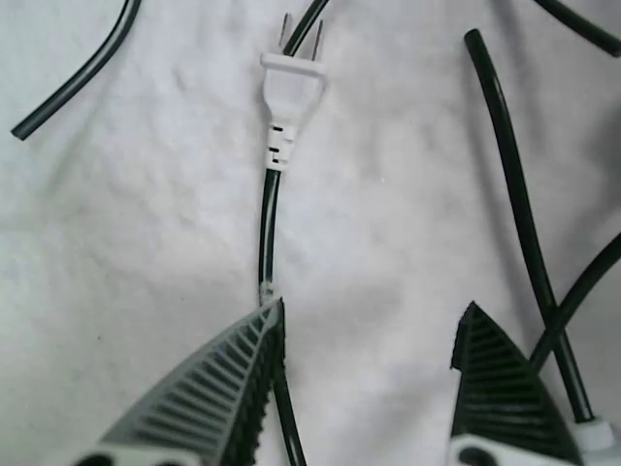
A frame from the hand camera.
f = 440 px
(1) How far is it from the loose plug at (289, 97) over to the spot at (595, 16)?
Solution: 10.1 centimetres.
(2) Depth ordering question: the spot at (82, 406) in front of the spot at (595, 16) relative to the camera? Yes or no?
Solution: No.
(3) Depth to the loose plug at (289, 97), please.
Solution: 14.7 centimetres.
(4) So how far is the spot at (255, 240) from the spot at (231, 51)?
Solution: 6.9 centimetres.
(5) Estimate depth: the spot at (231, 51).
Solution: 16.0 centimetres.
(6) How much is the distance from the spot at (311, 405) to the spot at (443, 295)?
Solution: 6.0 centimetres.
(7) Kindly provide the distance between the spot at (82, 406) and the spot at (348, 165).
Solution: 13.7 centimetres.
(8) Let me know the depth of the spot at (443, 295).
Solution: 14.6 centimetres.
